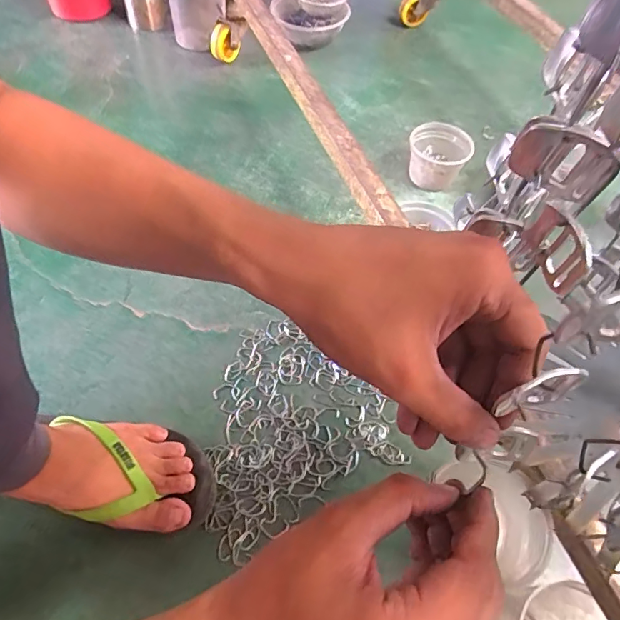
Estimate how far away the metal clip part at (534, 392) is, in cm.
20.3
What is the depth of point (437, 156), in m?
0.747
